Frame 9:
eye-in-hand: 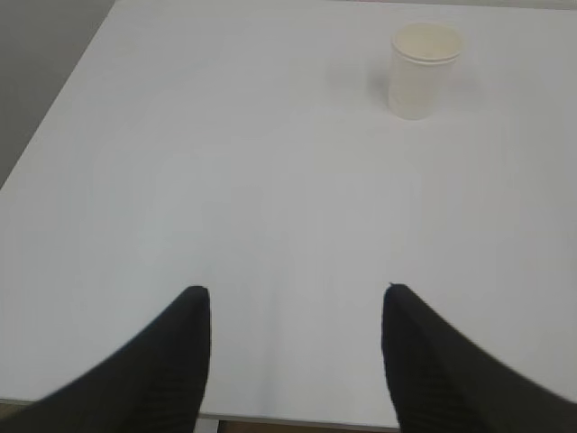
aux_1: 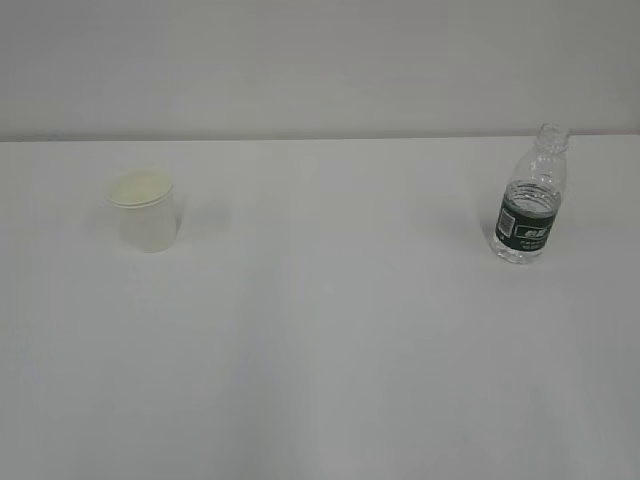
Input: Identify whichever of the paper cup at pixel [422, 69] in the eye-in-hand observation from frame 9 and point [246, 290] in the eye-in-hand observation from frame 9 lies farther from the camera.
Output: paper cup at pixel [422, 69] in the eye-in-hand observation from frame 9
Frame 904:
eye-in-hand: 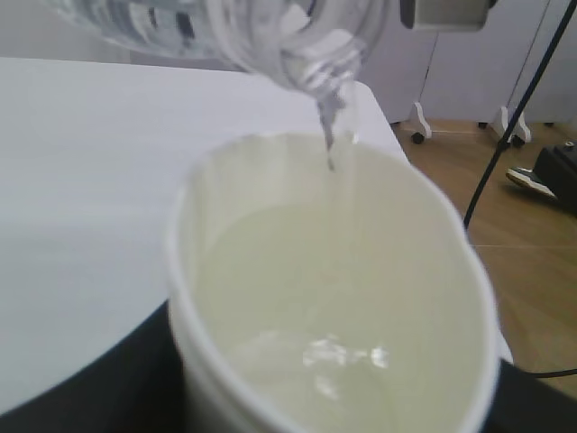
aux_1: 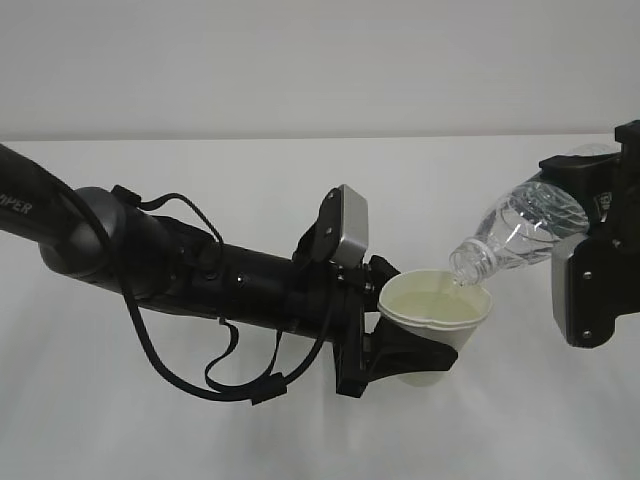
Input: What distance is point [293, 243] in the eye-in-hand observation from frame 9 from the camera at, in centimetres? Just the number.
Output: 40.8
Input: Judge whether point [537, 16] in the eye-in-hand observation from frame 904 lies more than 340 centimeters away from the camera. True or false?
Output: false
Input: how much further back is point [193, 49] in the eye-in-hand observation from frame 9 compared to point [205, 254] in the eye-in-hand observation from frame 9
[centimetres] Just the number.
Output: 20.6
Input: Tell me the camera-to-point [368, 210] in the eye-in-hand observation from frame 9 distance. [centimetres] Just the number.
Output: 43.2
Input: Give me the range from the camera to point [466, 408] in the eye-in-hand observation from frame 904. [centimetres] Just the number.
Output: 6.8
